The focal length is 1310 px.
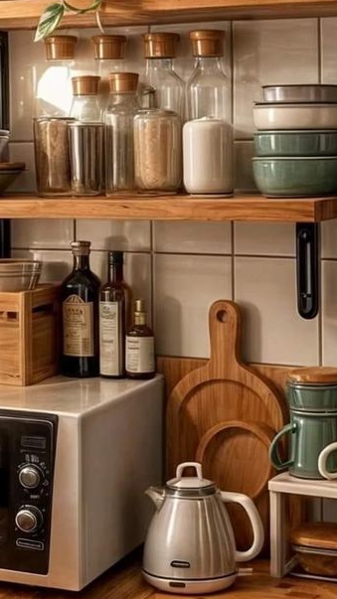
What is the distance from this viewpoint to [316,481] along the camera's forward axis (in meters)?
2.08

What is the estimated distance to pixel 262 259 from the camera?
7.26 feet

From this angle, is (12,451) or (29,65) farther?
(29,65)

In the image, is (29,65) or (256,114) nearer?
(256,114)

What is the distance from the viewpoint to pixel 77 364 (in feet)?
7.39

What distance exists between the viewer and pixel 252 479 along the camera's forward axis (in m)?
2.24

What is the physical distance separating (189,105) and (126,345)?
1.38 feet

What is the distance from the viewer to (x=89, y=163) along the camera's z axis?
2157 mm

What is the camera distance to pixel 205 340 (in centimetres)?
227

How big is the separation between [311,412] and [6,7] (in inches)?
31.7

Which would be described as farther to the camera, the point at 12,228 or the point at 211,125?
the point at 12,228

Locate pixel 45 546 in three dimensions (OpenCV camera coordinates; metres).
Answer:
(-0.18, 0.37, 1.99)

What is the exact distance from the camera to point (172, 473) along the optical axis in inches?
90.4

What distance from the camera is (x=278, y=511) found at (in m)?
2.09

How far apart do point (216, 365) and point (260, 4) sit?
2.10 ft

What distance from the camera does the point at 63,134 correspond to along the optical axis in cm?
218

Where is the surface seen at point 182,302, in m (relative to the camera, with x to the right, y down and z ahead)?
(0.02, 0.00, 2.28)

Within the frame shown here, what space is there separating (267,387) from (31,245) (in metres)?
0.52

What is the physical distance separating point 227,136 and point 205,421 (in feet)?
1.67

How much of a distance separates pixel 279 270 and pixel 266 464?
324 mm

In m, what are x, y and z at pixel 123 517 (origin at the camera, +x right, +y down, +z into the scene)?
(-0.07, 0.35, 2.13)
